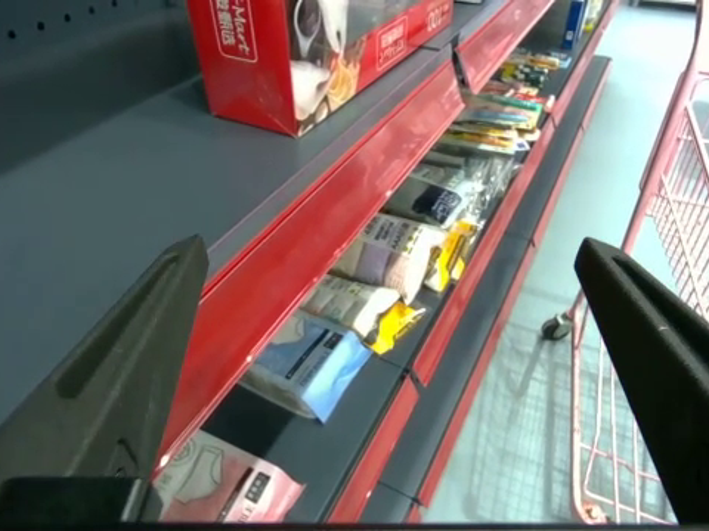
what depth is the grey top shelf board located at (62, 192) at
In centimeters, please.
~25.2 cm
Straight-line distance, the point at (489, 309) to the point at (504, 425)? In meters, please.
~0.286 m
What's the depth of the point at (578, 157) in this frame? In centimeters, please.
~200.7 cm
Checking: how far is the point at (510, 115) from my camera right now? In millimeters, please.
~1120 mm
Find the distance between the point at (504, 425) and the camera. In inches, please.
~45.4 in
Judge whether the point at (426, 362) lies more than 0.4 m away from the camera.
yes
